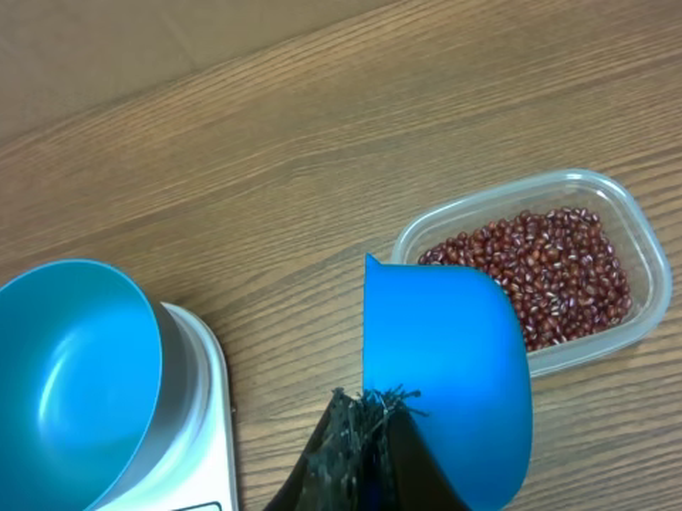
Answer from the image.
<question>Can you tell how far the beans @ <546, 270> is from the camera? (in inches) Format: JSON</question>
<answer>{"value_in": 11.4}</answer>
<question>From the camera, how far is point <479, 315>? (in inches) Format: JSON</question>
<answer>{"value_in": 4.2}</answer>
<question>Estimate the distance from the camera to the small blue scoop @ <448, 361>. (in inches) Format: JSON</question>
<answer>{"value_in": 3.9}</answer>
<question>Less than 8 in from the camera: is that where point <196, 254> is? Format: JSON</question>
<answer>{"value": false}</answer>
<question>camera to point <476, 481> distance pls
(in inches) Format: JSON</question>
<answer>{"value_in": 3.7}</answer>
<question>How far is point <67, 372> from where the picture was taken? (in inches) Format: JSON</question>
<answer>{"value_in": 14.5}</answer>
